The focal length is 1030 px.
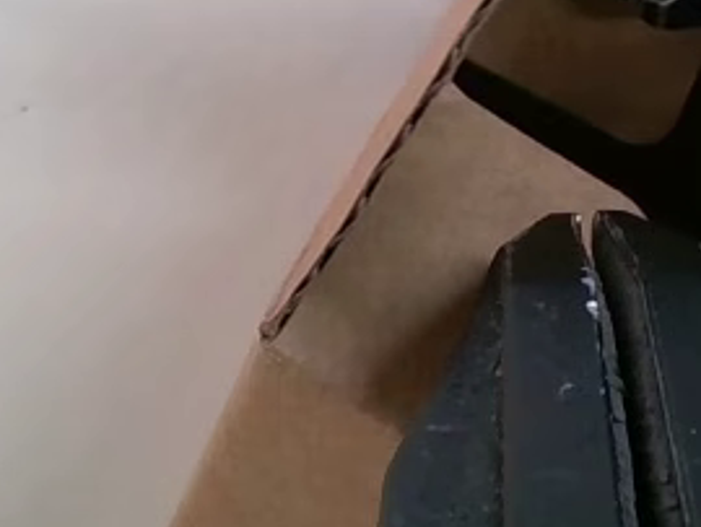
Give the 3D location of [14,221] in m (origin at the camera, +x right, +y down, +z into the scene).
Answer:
(-0.046, -0.006, 0.148)

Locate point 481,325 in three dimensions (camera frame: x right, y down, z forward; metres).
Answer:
(0.010, 0.005, 0.077)

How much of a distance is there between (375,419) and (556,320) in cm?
2.3

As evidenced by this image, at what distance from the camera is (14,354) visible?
0.451ft

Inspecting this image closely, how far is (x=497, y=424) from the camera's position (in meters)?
0.066

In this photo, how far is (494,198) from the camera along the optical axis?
10.3 centimetres

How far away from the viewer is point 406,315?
9.4cm

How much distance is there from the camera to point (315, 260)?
0.097 meters

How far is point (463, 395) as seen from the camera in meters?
0.070

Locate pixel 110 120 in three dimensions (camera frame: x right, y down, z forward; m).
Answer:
(-0.037, -0.022, 0.162)

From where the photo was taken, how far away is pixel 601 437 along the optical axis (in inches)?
2.47

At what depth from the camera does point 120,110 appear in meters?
0.164

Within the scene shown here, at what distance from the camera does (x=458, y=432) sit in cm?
6.7
